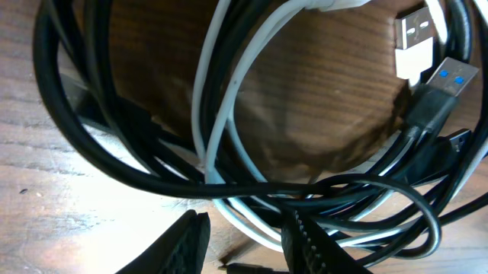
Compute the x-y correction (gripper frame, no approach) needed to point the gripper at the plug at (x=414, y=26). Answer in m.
0.068 to the right / 0.069 up

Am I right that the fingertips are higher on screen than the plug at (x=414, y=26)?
no

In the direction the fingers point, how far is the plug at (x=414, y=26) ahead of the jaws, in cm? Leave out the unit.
3.7

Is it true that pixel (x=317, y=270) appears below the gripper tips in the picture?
yes

